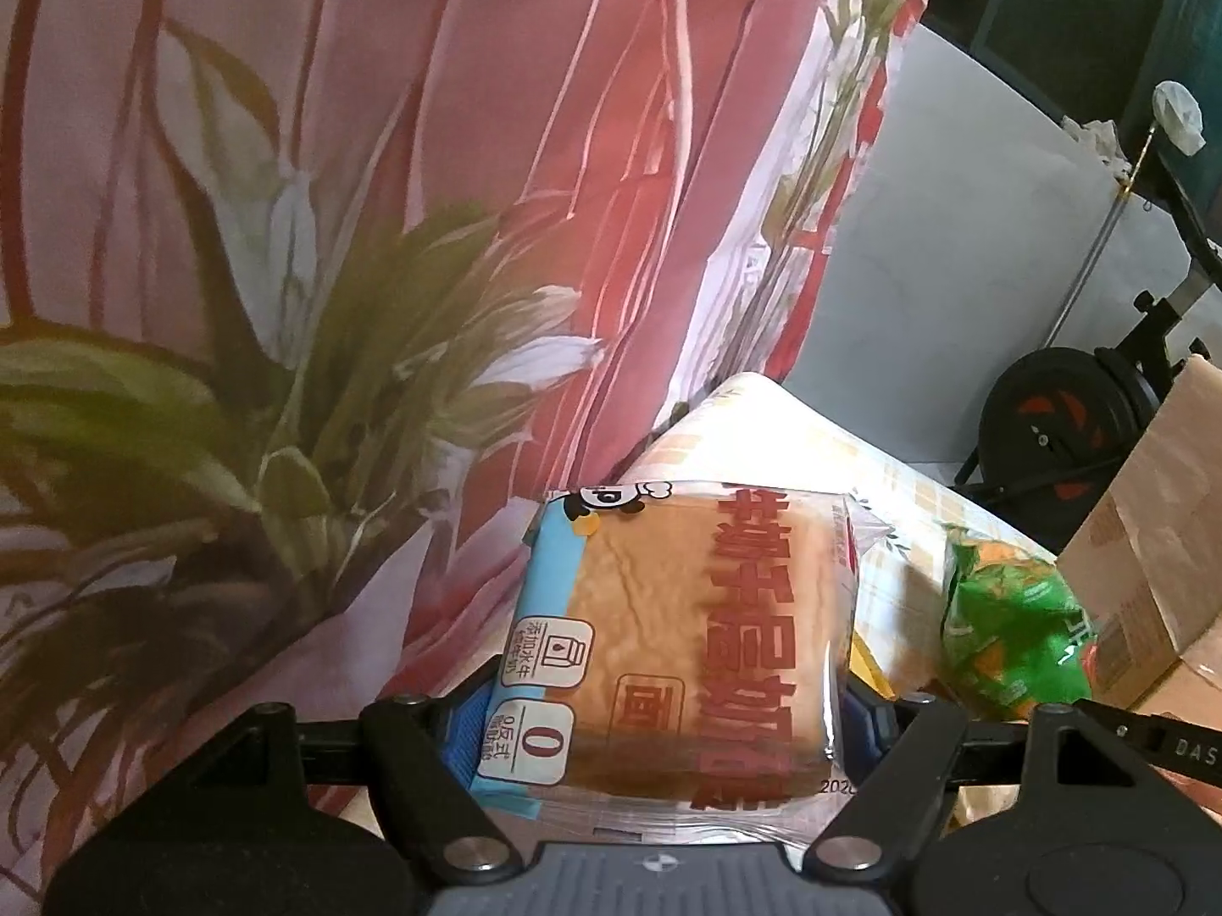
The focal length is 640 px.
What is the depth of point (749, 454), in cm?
43.4
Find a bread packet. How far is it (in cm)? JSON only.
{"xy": [677, 647], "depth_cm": 12.2}
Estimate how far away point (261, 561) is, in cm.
14.1
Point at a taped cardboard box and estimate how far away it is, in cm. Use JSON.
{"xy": [1191, 513], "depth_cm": 28.4}
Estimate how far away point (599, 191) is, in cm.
20.8
